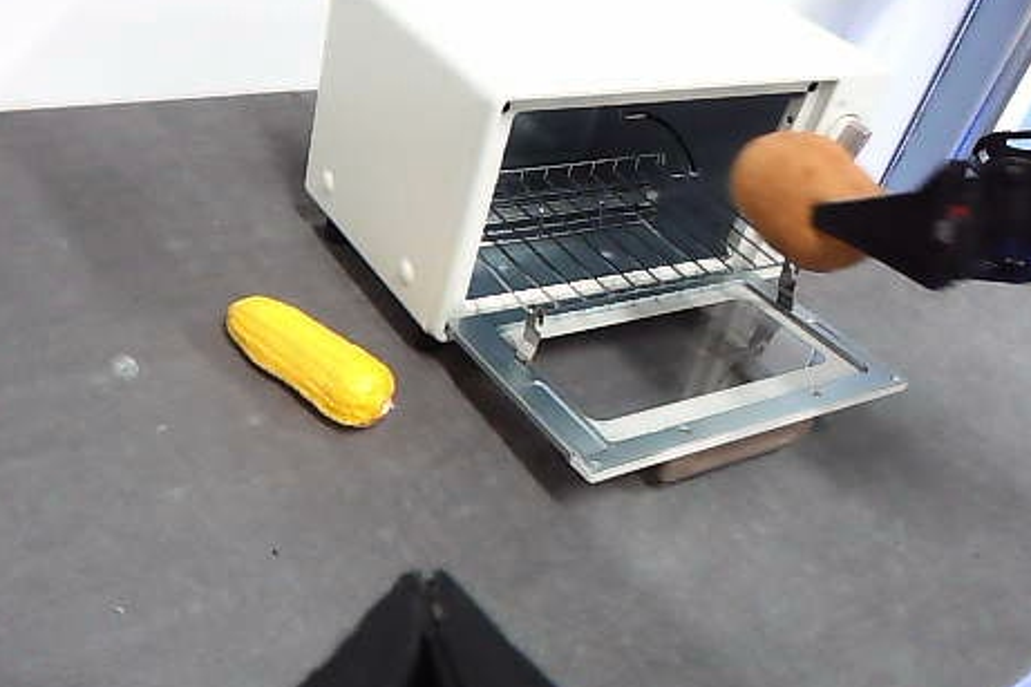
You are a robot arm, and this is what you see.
Query: How far is the yellow corn cob @ (334, 374) to the rack @ (609, 229) in metres? Answer in a sentence.
Result: The distance of the yellow corn cob @ (334, 374) from the rack @ (609, 229) is about 0.34 m.
Query: Find the distance between the rack @ (609, 229) and the camera. Use metres. Answer in a sentence.
Result: From where the picture was taken, the rack @ (609, 229) is about 0.84 m away.
Query: What width must the gripper clear to close on the yellow corn cob @ (334, 374) in metres? Answer in a sentence.
Result: The real-world width of the yellow corn cob @ (334, 374) is close to 0.04 m.
Query: Which is the more distant of the yellow corn cob @ (334, 374) and the cream-white boxy toaster oven @ (528, 135)? Answer in a sentence.
Result: From the camera's viewpoint, the farther of the yellow corn cob @ (334, 374) and the cream-white boxy toaster oven @ (528, 135) is the cream-white boxy toaster oven.
